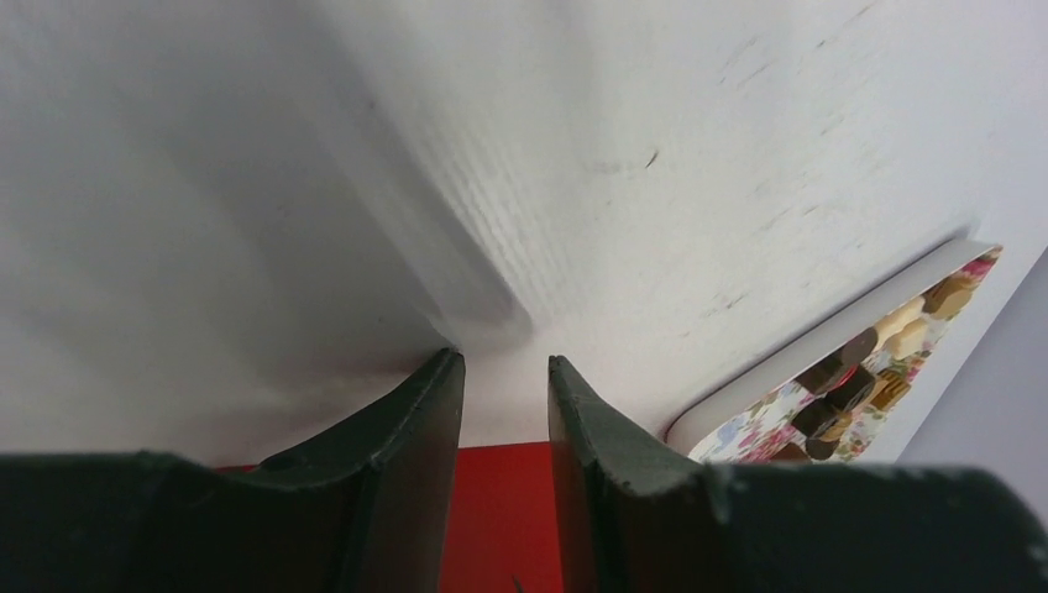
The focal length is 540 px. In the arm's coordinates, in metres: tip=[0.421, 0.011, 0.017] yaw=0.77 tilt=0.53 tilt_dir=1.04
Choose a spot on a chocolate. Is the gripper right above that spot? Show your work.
Chocolate: pixel (849, 394)
Going straight down, the gripper lands at: (490, 345)
Error right in the image ~ 0.234 m
Error up in the image ~ -0.153 m
Image right, in the arm's axes = (cos(yaw), sin(yaw)) = (cos(0.77), sin(0.77)) = (0.718, 0.696)
Image up, in the arm's axes = (-sin(yaw), cos(yaw)) = (-0.696, 0.718)
Move = error right * image right + error up * image up = 0.234 * (0.718, 0.696) + (-0.153) * (-0.696, 0.718) = (0.274, 0.053) m
New position = tip + move = (0.421, 0.011) + (0.274, 0.053) = (0.695, 0.064) m
Distance to move = sqrt(0.274**2 + 0.053**2) = 0.279 m
Lined up (within 0.02 m)? 0.279 >= 0.02, so no
